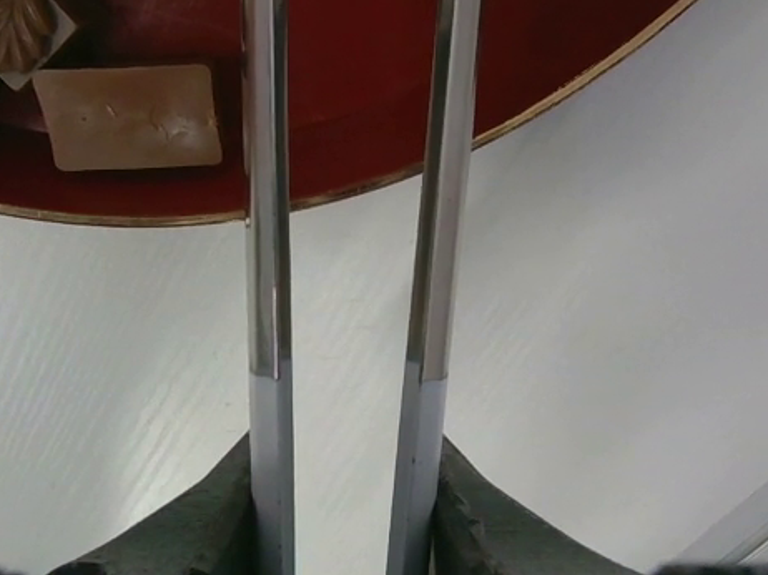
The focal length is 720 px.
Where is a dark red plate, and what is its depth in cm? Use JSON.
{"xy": [574, 4], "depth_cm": 14.5}
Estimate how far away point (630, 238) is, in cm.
18.6
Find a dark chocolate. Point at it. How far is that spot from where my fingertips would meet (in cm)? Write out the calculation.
Where the fingertips would meet: at (344, 436), depth ≈ 15.0 cm
Dark chocolate: at (128, 115), depth ≈ 14.8 cm
Forward = object depth − fingertip depth = 14.8 − 15.0 = -0.2 cm
Right of the fingertips ≈ -4.5 cm
Down from the fingertips ≈ -6.6 cm
Distance = √(forward² + right² + down²) = √((-0.2)² + (-4.5)² + (-6.6)²) = 8.0 cm
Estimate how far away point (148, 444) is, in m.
0.225
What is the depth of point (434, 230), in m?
0.094
